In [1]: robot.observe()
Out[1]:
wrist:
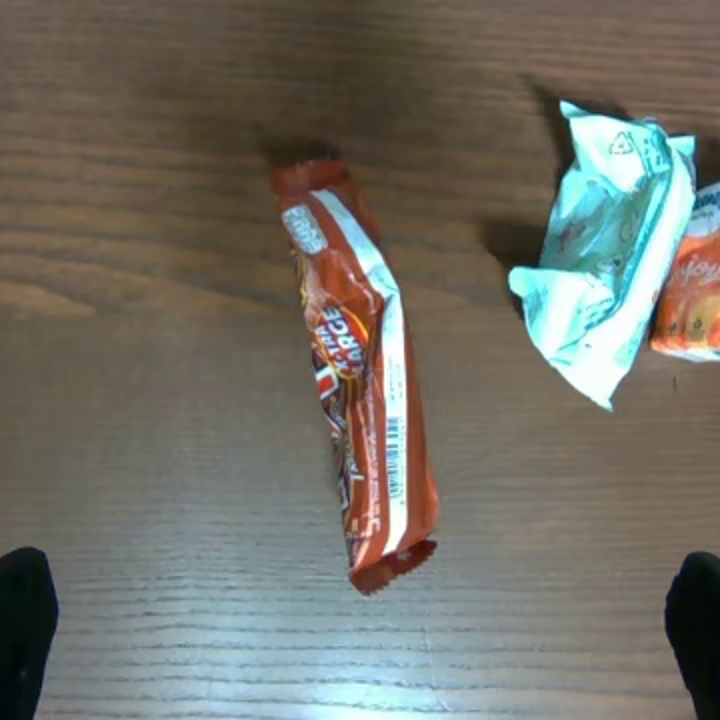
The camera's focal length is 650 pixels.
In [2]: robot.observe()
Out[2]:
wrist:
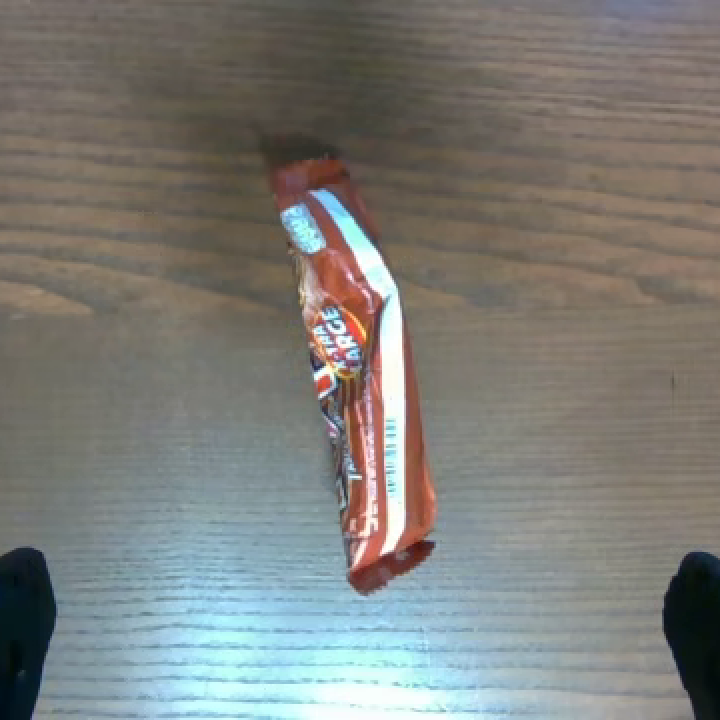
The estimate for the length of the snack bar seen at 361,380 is 18.0 centimetres.
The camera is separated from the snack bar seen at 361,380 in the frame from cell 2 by 25.4 centimetres.
